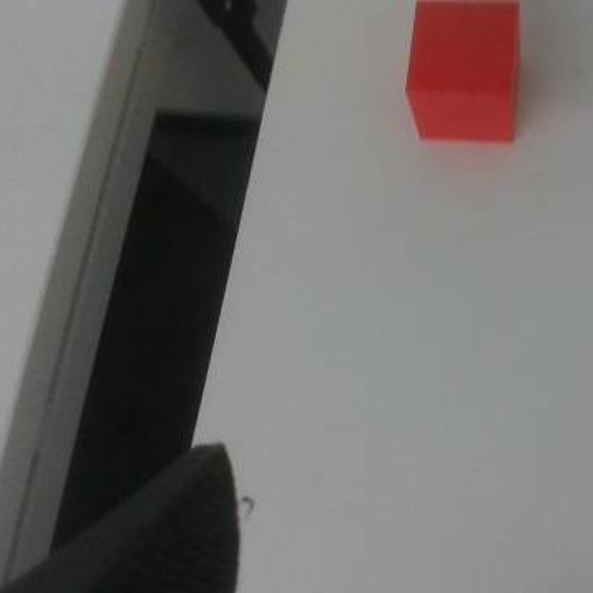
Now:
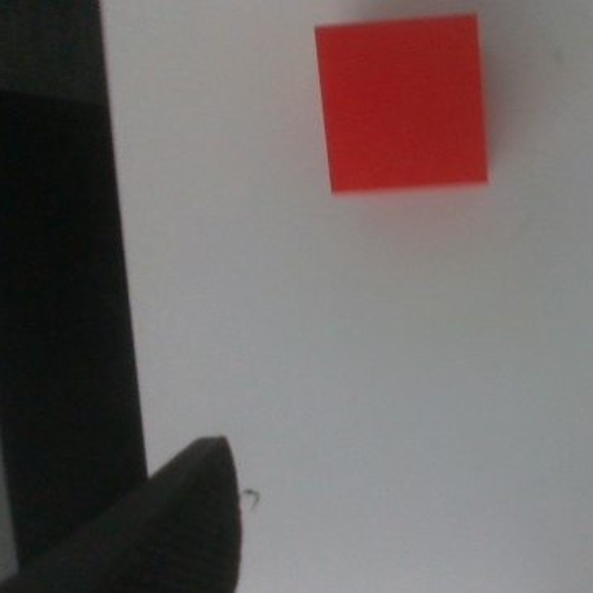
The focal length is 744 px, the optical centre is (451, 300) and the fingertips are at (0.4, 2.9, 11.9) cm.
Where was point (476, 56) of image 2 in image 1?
[517, 35]
